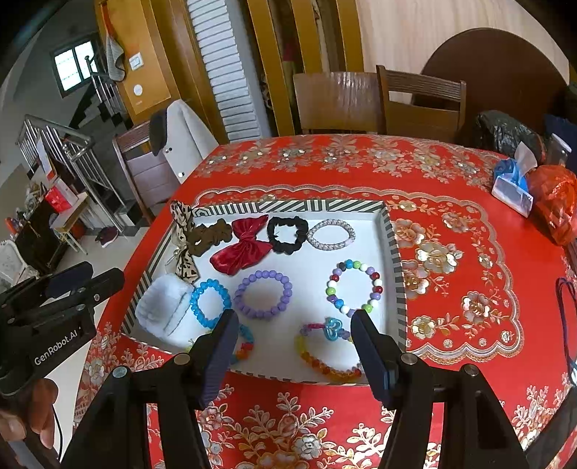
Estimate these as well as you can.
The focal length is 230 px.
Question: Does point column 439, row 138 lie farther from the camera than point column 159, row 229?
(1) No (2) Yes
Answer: (2) Yes

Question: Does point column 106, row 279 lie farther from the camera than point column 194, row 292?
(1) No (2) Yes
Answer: (1) No

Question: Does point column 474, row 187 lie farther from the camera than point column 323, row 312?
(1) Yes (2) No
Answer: (1) Yes

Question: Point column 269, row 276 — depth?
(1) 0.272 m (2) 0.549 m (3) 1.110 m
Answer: (1) 0.272 m

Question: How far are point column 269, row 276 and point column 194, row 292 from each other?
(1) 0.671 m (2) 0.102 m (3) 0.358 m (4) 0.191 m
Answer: (2) 0.102 m

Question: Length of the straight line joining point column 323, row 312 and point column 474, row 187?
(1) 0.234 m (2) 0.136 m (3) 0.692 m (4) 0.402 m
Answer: (4) 0.402 m

